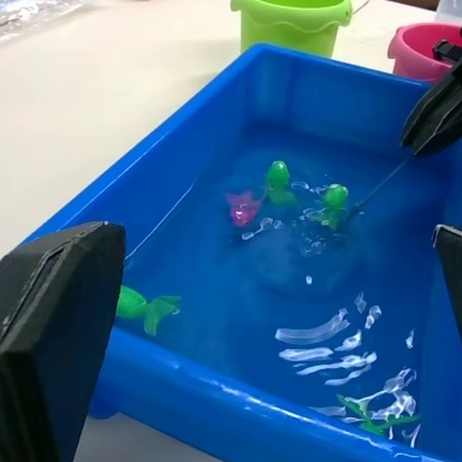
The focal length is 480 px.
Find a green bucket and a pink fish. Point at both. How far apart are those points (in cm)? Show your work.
Green bucket: at (298, 13), depth ≈ 41.4 cm
Pink fish: at (246, 207), depth ≈ 31.3 cm
Offset in the image plane ≈ 17.6 cm
Depth offset = 41.4 − 31.3 = 10.1 cm
Straight-line distance = √(offset in the image plane² + depth offset²) = √(17.6² + 10.1²) = 20.3 cm
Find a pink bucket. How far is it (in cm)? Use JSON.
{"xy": [410, 49], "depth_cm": 35.2}
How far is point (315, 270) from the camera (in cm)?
28.0
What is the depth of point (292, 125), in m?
0.401
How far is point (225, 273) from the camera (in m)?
0.271
